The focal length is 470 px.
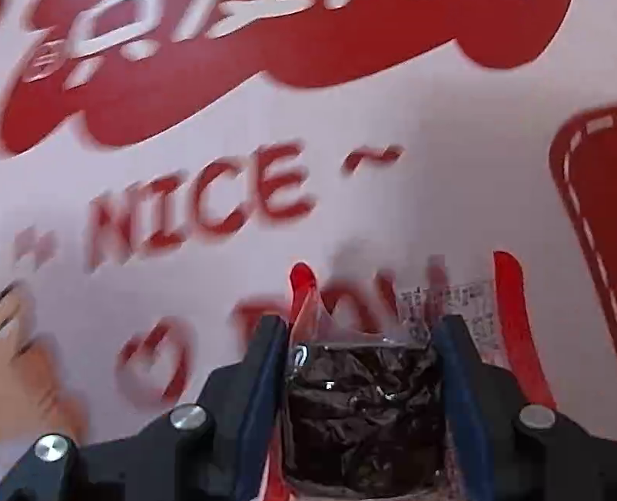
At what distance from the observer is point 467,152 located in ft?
0.503

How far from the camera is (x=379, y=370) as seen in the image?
11.0 cm

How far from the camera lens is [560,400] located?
12.1 cm

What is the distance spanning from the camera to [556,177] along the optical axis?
0.143 meters

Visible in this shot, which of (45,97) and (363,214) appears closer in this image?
(363,214)

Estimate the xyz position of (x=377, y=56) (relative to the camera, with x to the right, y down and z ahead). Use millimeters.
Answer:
(27, -77, 175)

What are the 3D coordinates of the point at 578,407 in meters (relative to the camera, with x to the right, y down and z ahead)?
(0.079, 0.049, 0.119)

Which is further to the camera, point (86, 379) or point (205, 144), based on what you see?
point (205, 144)

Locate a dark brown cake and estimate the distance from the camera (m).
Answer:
(363, 426), 0.106 m

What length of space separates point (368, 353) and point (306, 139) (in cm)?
8.8

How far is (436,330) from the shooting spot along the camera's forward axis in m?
0.120

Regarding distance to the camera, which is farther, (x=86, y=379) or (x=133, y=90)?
(x=133, y=90)

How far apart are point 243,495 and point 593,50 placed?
198mm

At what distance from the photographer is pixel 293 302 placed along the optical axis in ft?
0.487

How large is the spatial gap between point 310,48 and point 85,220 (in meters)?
0.117

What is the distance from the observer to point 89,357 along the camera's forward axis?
15.7cm

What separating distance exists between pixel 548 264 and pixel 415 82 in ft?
0.277

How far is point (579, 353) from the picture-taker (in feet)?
0.406
